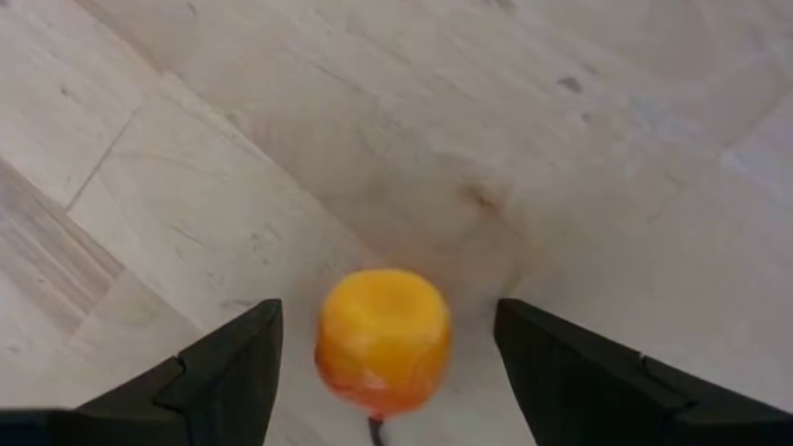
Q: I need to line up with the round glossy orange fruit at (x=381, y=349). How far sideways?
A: left 3 mm
